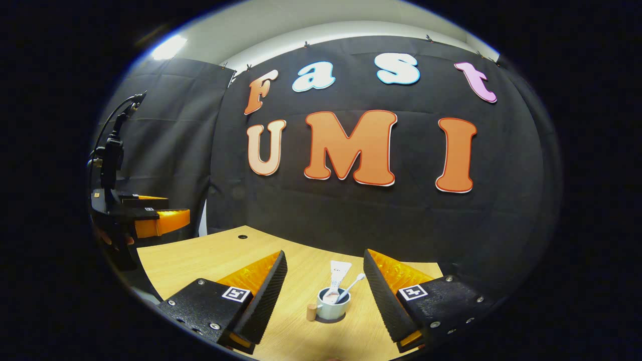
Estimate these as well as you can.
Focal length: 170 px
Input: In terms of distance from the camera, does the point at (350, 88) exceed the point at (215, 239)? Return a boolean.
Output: False
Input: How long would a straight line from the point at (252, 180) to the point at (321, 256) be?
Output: Approx. 22.9 inches
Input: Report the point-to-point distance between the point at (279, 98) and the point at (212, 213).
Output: Approx. 36.7 inches
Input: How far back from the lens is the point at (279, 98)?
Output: Approx. 28.0 inches
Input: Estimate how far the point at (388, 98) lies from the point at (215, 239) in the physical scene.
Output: Approx. 42.8 inches
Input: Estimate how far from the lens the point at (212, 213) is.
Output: Approx. 35.7 inches
